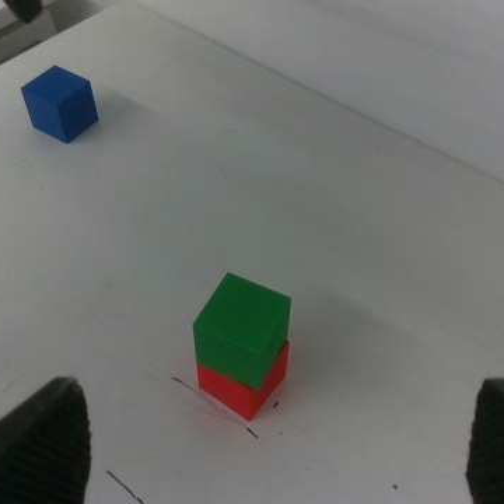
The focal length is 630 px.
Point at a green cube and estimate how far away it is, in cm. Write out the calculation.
Pixel: (241, 324)
Edge pixels: (220, 373), (261, 285)
Size in the image = sqrt((261 - 220)^2 + (373 - 285)^2) = 97 px
Real size ≈ 7.0 cm
Depth = focal length * real size / size in the image = 630 * 7.0 / 97 = 45.5 cm
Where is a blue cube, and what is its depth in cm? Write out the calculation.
Pixel: (58, 95)
Edge pixels: (33, 123), (90, 85)
Size in the image = sqrt((90 - 33)^2 + (123 - 85)^2) = 69 px
Real size ≈ 7.6 cm
Depth = focal length * real size / size in the image = 630 * 7.6 / 69 = 69.4 cm
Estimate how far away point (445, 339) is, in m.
0.528
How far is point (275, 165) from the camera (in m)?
0.660
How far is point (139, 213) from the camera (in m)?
0.612
